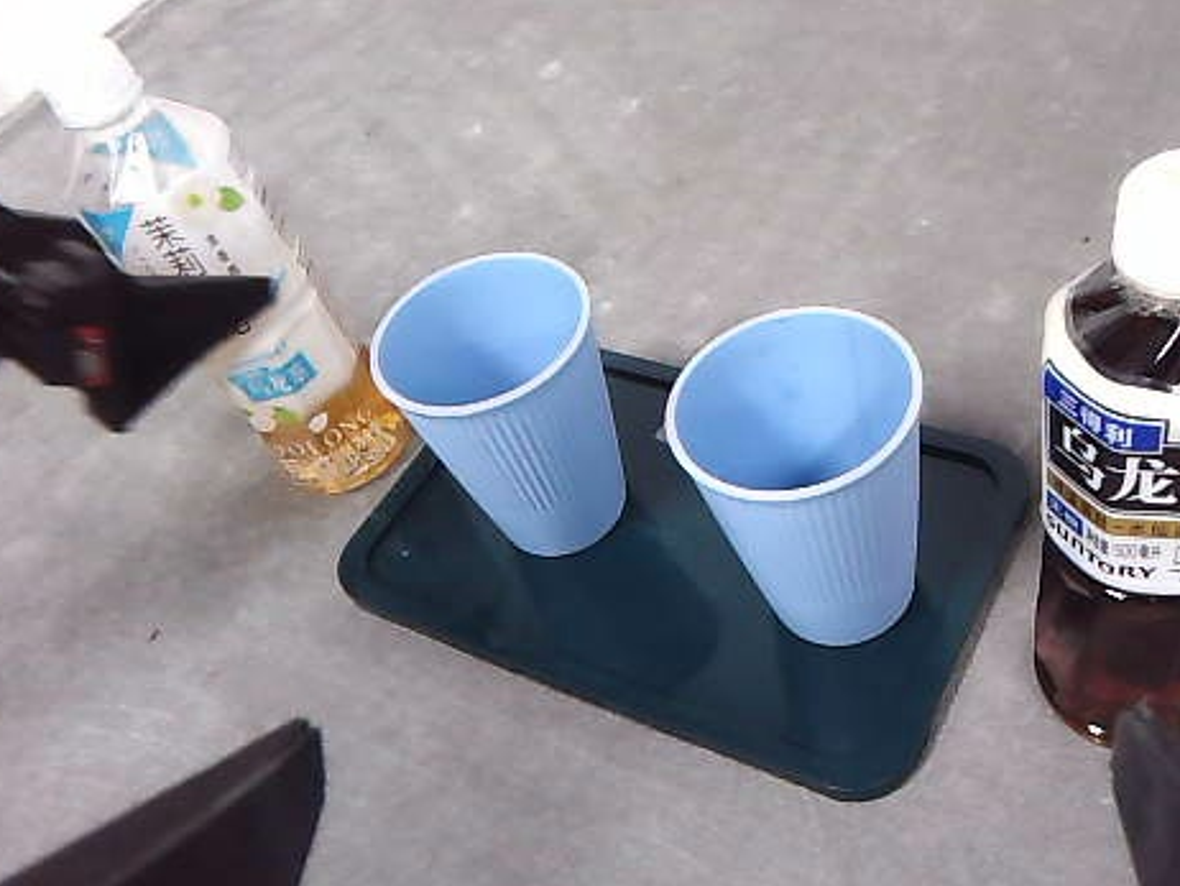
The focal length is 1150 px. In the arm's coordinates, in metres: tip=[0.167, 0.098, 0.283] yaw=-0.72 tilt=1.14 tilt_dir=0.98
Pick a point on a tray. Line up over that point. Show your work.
Tray: pixel (650, 637)
Spot straight below the gripper: below the picture
Gap right in the picture ≈ -0.091 m
Gap up in the picture ≈ 0.196 m
Picture right, in the arm's axes = (cos(yaw), sin(yaw)) = (cos(-0.72), sin(-0.72)) = (0.752, -0.659)
Picture up, in the arm's axes = (-sin(yaw), cos(yaw)) = (0.659, 0.752)
Move = gap right × picture right + gap up × picture up = -0.091 × (0.752, -0.659) + 0.196 × (0.659, 0.752) = (0.061, 0.207) m
Target = tip + move = (0.167, 0.098) + (0.061, 0.207) = (0.228, 0.305) m
Length of the move = √(0.061² + 0.207²) = 0.216 m
Lined up already (within 0.02 m)? 0.216 ≥ 0.02, so no
